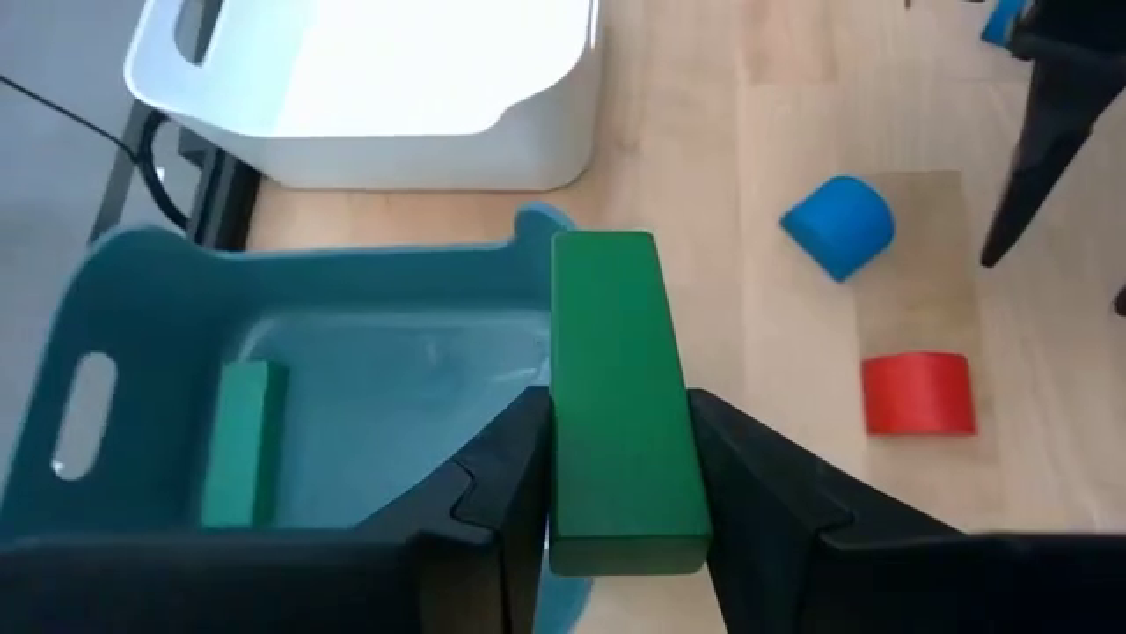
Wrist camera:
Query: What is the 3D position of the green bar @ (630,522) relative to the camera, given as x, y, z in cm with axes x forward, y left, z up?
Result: (8.3, -0.9, -2.9)
